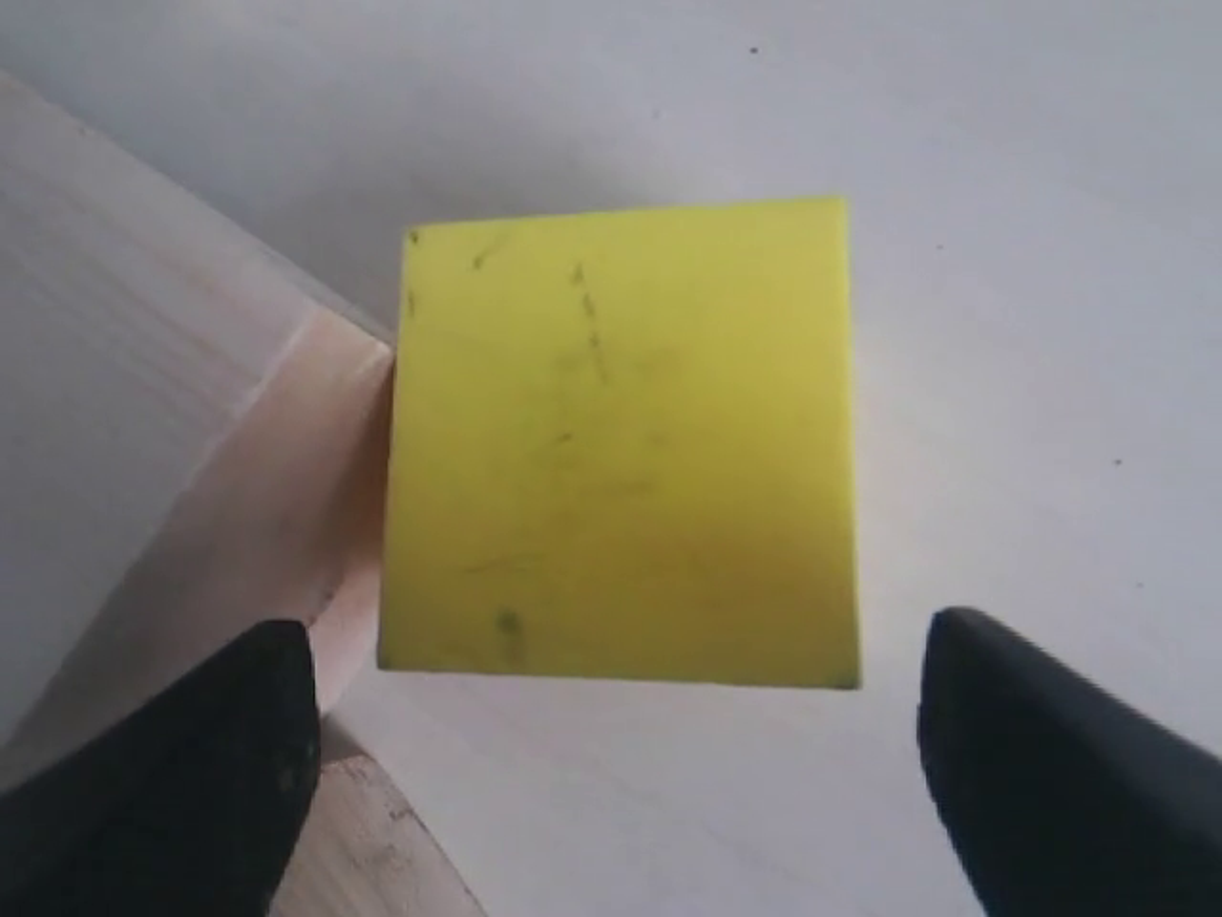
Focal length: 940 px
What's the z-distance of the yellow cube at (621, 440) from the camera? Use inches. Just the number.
4.6
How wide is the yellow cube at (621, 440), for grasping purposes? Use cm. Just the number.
5.9
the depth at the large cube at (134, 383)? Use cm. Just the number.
11.4
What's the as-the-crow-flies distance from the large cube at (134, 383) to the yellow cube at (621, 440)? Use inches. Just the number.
2.3
